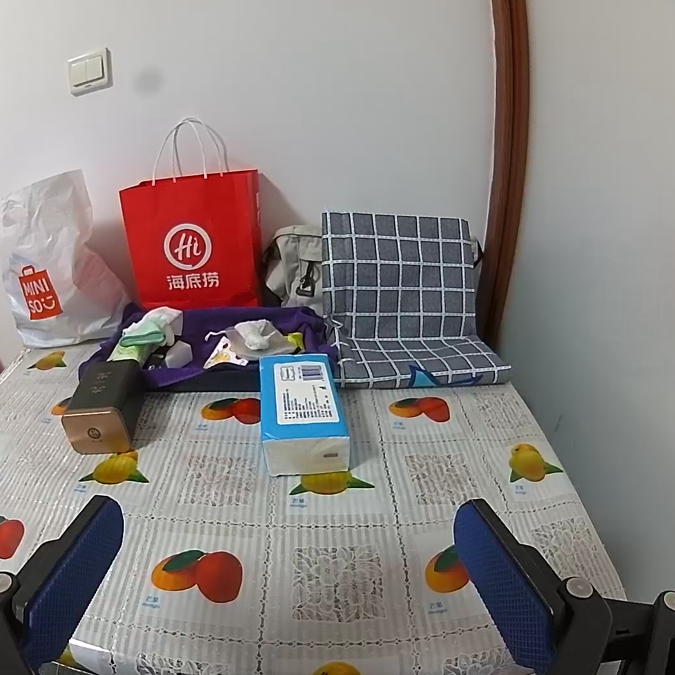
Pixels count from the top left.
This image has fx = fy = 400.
[request] Perspective aside, which is larger in reality, the checked grey cushion at (397,278) or the blue box at (304,432)?
A. the checked grey cushion B. the blue box
[reply] A.
[request] In camera terms, the target is the blue box at (304,432): what left/right, up/down and forward/back move should the checked grey cushion at (397,278) make to get there?
A. 0.162 m to the left, then 0.223 m up, then 0.223 m back B. 0.162 m to the right, then 0.223 m up, then 0.223 m back C. 0.162 m to the right, then 0.223 m down, then 0.223 m back D. 0.162 m to the left, then 0.223 m down, then 0.223 m back
[reply] D.
